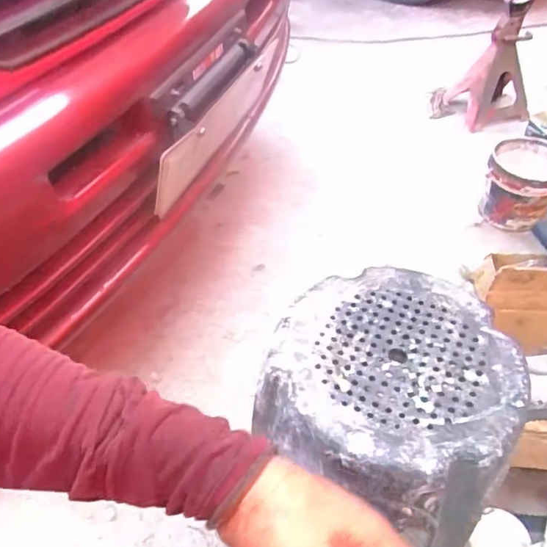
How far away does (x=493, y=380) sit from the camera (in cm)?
56.2

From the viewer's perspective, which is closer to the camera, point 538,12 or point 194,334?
point 194,334

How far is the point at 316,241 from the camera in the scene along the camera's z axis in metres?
1.344

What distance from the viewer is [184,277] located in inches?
51.23

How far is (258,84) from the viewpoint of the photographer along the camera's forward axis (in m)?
0.982

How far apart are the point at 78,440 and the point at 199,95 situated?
2.099ft

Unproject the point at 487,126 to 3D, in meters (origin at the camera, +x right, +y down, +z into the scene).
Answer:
(0.752, -0.515, 1.729)

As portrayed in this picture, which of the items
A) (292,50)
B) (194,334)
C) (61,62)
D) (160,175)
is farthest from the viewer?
(292,50)

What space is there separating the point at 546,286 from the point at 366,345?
0.524 m

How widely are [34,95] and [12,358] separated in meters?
0.414

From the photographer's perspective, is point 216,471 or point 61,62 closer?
point 216,471

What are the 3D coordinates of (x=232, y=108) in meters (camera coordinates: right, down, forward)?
(-0.075, -0.303, 0.925)

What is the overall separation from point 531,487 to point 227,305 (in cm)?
73.3

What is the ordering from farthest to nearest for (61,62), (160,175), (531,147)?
(531,147) > (160,175) > (61,62)

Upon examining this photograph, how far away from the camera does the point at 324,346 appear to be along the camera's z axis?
607mm

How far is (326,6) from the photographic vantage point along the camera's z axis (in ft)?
7.837

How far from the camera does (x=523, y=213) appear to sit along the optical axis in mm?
1310

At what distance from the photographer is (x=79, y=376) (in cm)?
29.6

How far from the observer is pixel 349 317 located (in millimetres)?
639

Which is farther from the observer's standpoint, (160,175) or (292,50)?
(292,50)

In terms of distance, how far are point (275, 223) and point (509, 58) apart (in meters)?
1.024

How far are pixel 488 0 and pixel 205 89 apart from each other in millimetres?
2142

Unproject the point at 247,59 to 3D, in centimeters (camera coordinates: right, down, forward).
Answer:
(-4.5, -36.9, 87.1)
